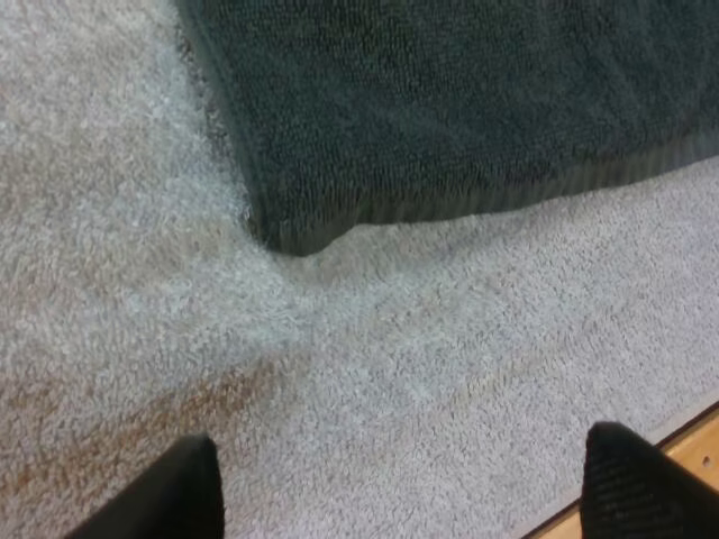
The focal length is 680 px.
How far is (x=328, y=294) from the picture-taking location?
23.0 centimetres

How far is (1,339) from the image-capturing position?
19.1cm

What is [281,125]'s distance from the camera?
0.214 m

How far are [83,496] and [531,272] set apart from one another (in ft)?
0.563

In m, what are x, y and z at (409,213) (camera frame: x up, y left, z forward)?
(0.023, -0.012, 0.237)

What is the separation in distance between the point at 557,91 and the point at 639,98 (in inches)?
1.57

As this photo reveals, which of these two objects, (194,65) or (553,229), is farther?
(553,229)

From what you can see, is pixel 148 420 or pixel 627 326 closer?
pixel 148 420

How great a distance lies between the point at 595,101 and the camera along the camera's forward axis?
0.268m

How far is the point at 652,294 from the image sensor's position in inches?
11.37

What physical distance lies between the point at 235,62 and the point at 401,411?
0.421 feet

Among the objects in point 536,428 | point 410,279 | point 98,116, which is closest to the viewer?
point 98,116

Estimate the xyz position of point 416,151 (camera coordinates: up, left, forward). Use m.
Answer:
(0.044, -0.014, 0.231)

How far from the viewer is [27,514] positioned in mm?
194

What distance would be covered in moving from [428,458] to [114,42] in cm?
17.0

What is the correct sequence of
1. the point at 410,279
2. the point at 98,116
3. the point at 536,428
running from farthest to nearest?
the point at 536,428
the point at 410,279
the point at 98,116

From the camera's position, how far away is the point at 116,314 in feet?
0.665

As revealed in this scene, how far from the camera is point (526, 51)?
0.841 ft

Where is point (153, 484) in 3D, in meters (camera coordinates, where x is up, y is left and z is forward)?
(-0.024, 0.026, 0.080)

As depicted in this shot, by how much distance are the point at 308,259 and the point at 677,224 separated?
0.167 m

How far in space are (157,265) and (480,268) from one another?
0.115 meters

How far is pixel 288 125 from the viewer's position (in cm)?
21.5

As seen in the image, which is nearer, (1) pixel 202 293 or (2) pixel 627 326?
(1) pixel 202 293
